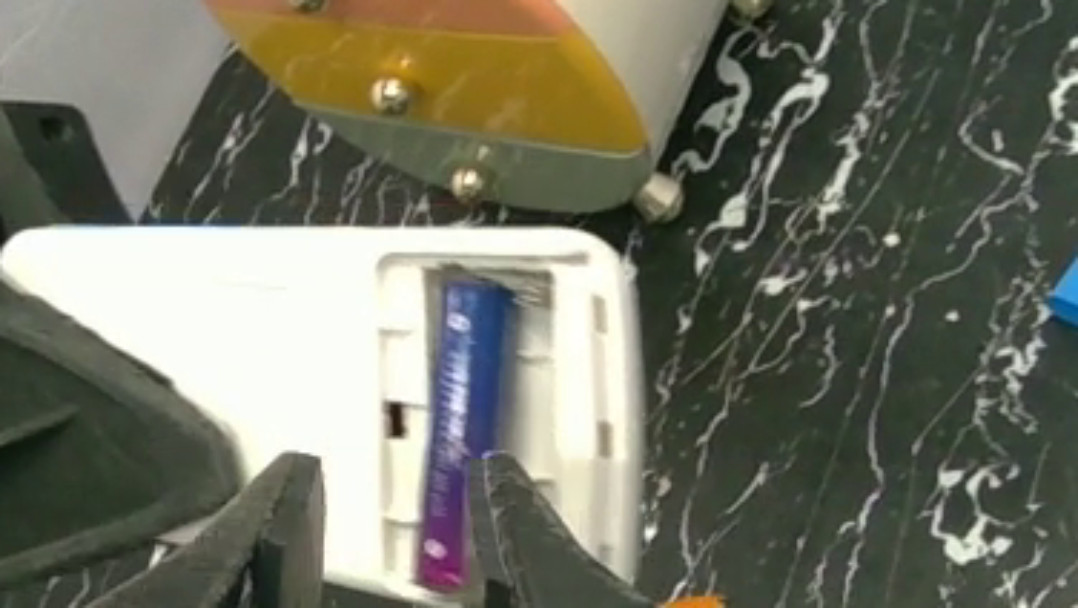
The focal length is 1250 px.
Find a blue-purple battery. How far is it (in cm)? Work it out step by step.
Position in the image: (477, 305)
Edges: (445, 588), (481, 280)
Apparent span = √((481 − 445)² + (588 − 280)²) = 310 px
Actual span ≈ 4.3 cm
Depth = focal length × actual span ÷ apparent span = 1250 × 4.3 ÷ 310 = 17.3 cm
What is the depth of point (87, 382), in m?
0.206
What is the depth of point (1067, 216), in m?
0.532
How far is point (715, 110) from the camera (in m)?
0.650
